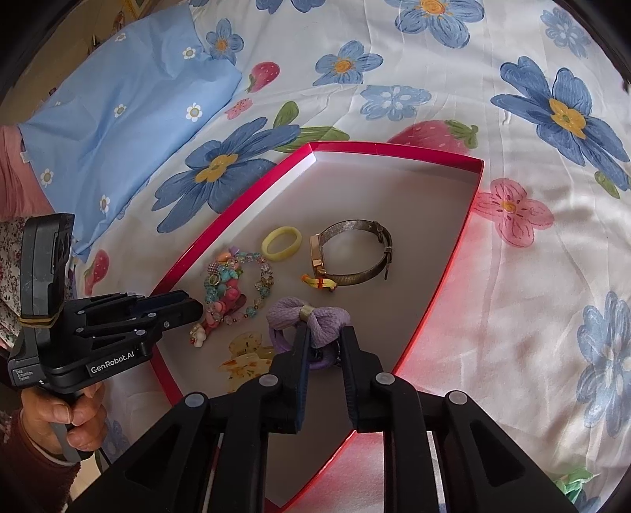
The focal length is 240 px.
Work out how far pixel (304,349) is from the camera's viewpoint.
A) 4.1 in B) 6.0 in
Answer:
A)
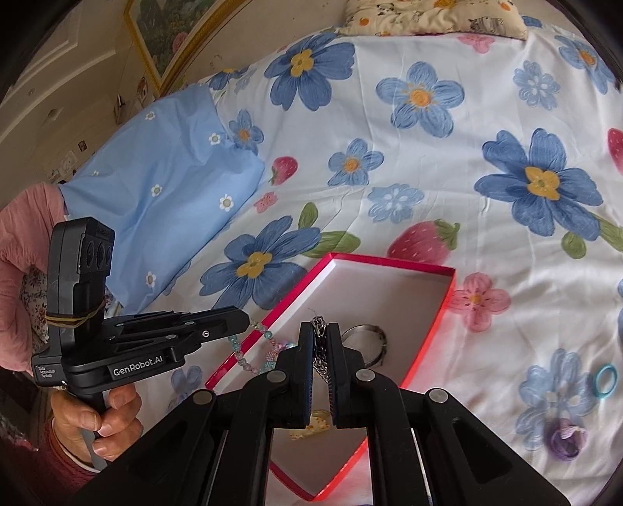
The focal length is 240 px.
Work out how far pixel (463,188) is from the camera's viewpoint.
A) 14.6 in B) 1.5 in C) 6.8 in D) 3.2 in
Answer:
A)
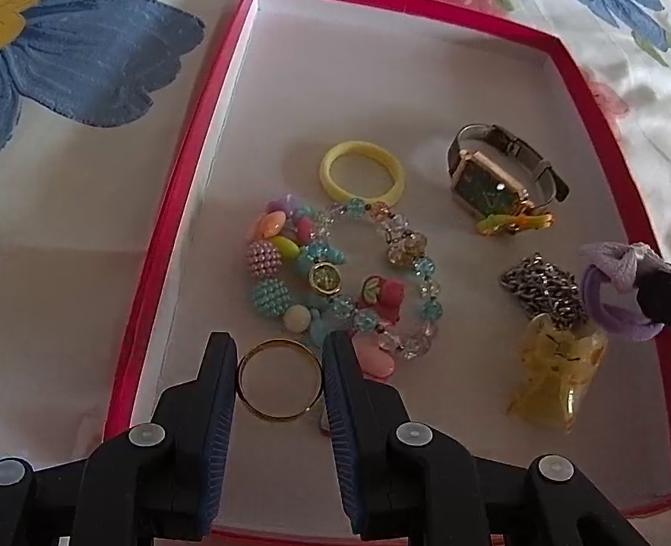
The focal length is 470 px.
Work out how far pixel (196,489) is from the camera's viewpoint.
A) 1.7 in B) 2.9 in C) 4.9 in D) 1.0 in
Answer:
B)
